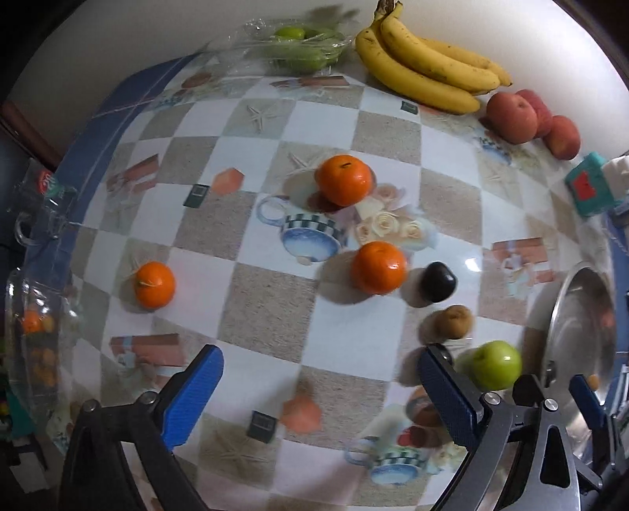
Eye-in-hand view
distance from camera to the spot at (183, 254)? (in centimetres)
Maybe 18.0 cm.
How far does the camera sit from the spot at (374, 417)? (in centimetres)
Close to 15.2 cm.
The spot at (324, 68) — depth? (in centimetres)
Somewhere near 22.9 cm.
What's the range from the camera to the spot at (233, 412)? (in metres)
The camera is 0.153 m from the spot at (233, 412).
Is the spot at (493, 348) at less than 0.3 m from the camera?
yep
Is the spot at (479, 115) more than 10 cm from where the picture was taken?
yep
